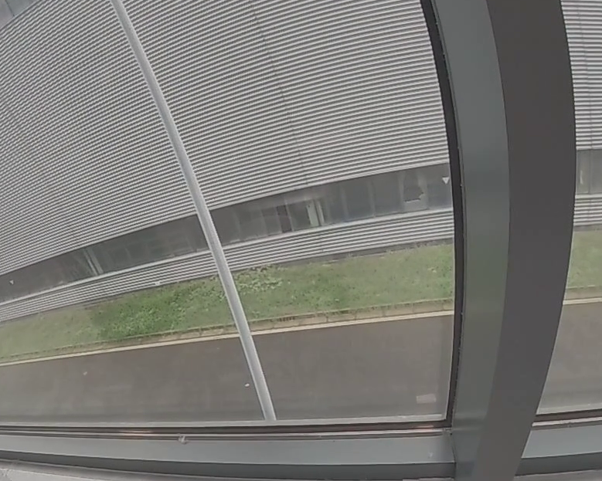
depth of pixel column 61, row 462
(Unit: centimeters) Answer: Somewhere near 73.2 centimeters.
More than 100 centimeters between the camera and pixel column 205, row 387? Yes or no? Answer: No.
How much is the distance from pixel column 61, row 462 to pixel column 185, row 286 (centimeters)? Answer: 59.6 centimeters
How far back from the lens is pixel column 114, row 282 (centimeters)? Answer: Estimated at 61.0 centimeters.
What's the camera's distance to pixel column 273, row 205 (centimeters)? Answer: Close to 55.0 centimeters.
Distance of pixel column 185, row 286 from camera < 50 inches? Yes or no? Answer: Yes.
